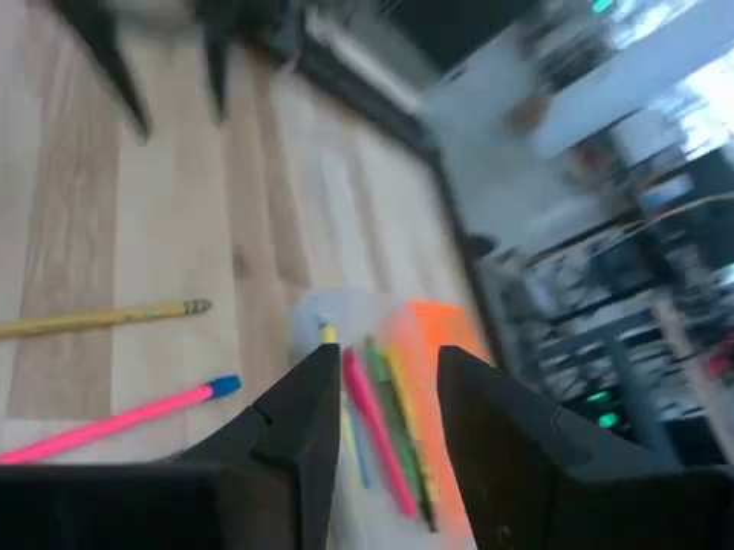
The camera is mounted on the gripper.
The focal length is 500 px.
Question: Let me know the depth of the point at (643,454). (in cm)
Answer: 6.3

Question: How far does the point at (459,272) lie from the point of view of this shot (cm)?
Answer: 69.2

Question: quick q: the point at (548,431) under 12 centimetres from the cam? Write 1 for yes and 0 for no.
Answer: 1

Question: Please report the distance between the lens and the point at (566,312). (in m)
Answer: 3.528

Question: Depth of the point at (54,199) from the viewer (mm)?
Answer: 271

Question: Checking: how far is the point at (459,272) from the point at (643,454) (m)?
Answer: 0.636

